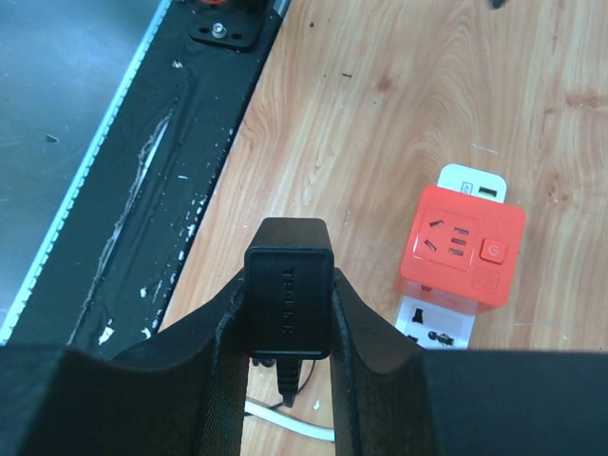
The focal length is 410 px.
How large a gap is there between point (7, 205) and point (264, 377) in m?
0.29

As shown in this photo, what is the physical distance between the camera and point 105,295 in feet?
1.12

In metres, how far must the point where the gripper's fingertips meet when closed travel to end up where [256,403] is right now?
0.19

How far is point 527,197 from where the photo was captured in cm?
32.4

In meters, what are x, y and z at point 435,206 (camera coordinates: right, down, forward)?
(0.077, -0.012, 0.237)

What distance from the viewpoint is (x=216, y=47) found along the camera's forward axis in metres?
0.40

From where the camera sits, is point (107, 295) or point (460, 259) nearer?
point (460, 259)

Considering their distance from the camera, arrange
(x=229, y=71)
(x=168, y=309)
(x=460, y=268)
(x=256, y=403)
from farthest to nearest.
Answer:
(x=229, y=71) > (x=168, y=309) > (x=256, y=403) > (x=460, y=268)

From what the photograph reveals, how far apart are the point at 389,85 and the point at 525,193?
15.0 centimetres

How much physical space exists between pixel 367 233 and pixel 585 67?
24.3 cm

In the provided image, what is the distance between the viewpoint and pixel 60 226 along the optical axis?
0.36 m

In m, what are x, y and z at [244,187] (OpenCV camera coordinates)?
(-0.051, -0.035, 0.356)

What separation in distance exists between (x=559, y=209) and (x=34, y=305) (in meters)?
0.44

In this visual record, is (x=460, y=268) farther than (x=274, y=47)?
No

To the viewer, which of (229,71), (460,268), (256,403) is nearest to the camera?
(460,268)

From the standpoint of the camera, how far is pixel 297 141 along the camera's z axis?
1.190ft

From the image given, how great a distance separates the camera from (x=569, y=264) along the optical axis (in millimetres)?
306

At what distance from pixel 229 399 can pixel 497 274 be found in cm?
17.8

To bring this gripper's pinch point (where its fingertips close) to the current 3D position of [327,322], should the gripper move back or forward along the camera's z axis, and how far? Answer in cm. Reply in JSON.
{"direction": "back", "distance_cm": 3.1}

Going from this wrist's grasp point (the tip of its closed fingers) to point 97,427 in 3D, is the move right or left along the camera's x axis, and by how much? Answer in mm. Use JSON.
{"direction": "left", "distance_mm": 17}

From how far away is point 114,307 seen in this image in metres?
0.34

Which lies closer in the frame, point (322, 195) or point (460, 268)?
point (460, 268)

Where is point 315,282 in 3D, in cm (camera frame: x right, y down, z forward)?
(0.3, 1.6, 11.7)

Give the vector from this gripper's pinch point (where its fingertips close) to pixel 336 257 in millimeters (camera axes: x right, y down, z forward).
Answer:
(31, 5, 179)

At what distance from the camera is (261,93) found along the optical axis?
0.38 metres

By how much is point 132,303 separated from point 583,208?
1.214 feet

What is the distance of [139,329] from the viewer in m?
0.33
